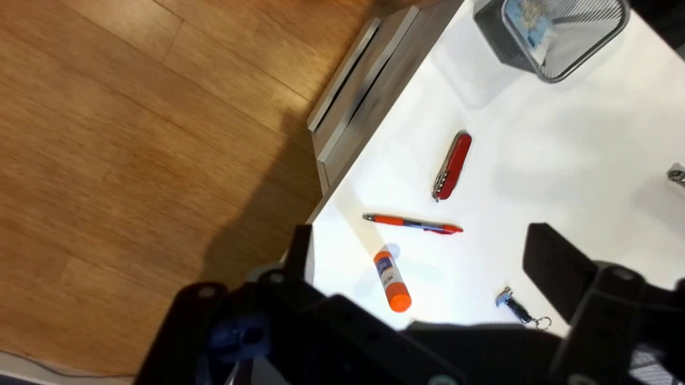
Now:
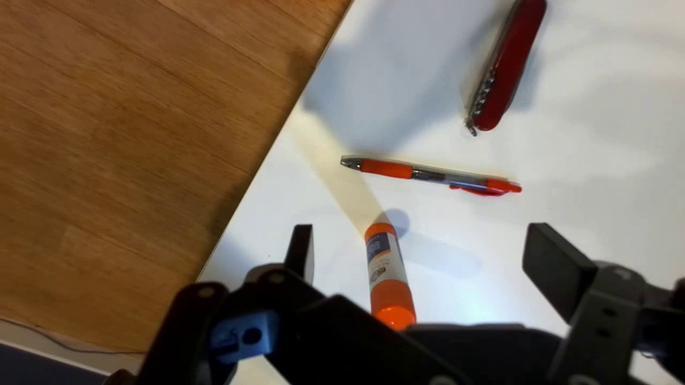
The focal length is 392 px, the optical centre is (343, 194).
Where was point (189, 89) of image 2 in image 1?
[195, 140]
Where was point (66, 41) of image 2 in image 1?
[88, 98]
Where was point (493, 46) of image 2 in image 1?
[445, 156]
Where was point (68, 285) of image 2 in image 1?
[64, 315]
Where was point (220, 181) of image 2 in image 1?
[216, 217]
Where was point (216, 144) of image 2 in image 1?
[215, 185]
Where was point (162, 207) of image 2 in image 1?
[163, 240]
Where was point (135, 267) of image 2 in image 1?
[132, 295]
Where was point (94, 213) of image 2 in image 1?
[98, 246]
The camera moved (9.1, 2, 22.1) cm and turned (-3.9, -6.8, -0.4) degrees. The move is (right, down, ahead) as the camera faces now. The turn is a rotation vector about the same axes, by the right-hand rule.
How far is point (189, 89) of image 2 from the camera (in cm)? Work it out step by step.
Match in image 1: (195, 140)
Lens distortion: small
Without the rotation = (195, 140) rotated by (3.9, 6.8, 0.4) degrees = (245, 114)
Shift in x = 245 - 189 = 56 px
Pixels from centre = 245 - 343 = -98 px
Depth = (focal length · move right - pixels from centre · move ahead) / shift = (392 · 9.1 - (-98) · 22.1) / 56 = (3567.2 - (-2165.8)) / 56 = 5733 / 56 = 102.4 cm
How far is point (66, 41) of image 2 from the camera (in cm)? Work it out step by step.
Match in image 1: (88, 98)
Lens distortion: small
Without the rotation = (88, 98) rotated by (3.9, 6.8, 0.4) degrees = (147, 75)
Shift in x = 147 - 66 = 81 px
Pixels from centre = 147 - 343 = -196 px
Depth = (focal length · move right - pixels from centre · move ahead) / shift = (392 · 9.1 - (-196) · 22.1) / 81 = (3567.2 - (-4331.6)) / 81 = 7898.8 / 81 = 97.5 cm
